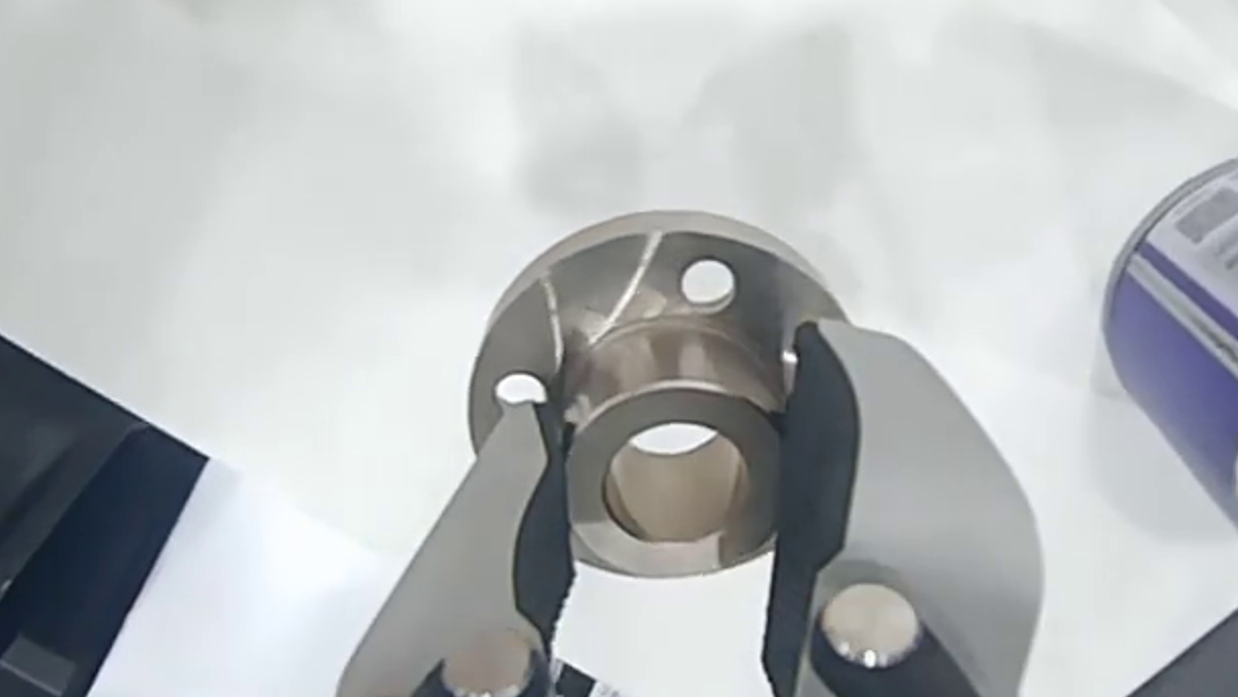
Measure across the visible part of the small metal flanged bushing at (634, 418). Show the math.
Physical span ≈ 5.1 cm
Edge pixels: (588, 564), (699, 214)
Span in the image = √((699 - 588)² + (564 - 214)²) = 367 px
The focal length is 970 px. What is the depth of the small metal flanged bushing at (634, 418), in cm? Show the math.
Depth = focal length × physical span / span in the image = 970 × 5.1 / 367 = 13.5 cm
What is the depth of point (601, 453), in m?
0.13
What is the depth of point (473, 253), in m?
0.22
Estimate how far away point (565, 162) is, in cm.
20.8
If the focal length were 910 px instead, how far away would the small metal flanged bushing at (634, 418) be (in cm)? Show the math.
Depth = focal length × physical span / span in the image = 910 × 5.1 / 367 = 12.6 cm
